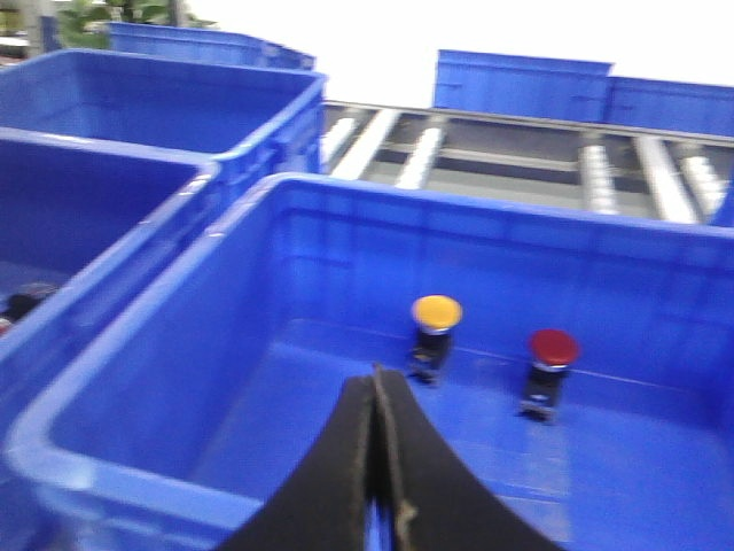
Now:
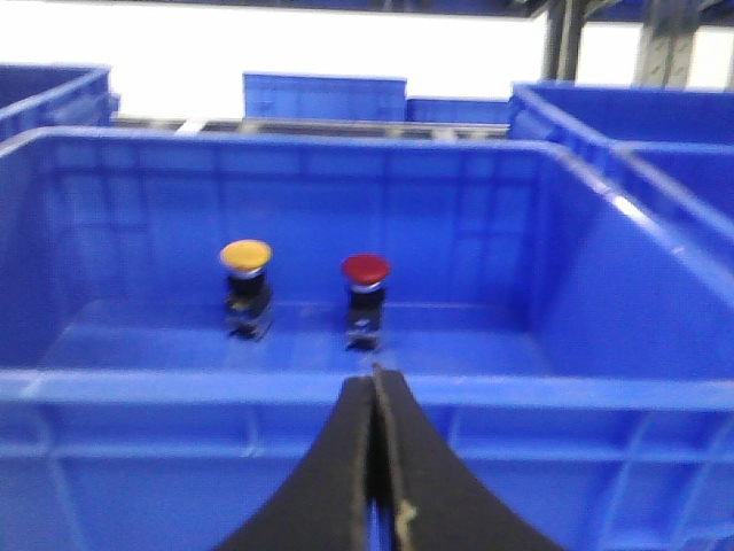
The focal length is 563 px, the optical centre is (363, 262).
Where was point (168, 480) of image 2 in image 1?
out of view
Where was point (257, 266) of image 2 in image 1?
[446, 326]
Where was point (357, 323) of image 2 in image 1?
[533, 396]
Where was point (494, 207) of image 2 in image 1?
[707, 298]
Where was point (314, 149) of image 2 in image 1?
[519, 219]
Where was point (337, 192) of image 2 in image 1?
[535, 260]
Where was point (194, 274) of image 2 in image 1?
[385, 309]
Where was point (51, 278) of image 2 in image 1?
[271, 301]
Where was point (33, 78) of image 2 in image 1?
[260, 83]
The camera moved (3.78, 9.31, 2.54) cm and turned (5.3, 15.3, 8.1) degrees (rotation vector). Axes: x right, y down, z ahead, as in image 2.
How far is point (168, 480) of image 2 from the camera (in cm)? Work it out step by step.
Match in image 1: out of view, so can't triangulate
Estimated depth ≈ 20.6 cm
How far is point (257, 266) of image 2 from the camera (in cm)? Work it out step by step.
Match in image 1: (446, 326)
Lens distortion: small
Without the rotation = (446, 326) rotated by (-5.3, -15.3, -8.1) degrees = (307, 377)
Disparity in y = 377 − 266 = 111 px
Pixels from centre = 377 − 262 = 115 px
Depth = (focal length × move down − pixels from centre × move ahead) ÷ disparity = (563 × 9.31 − 115 × 2.54) ÷ 111 = (5241.53 − 292.1) ÷ 111 = 4949.43 ÷ 111 = 44.6 cm
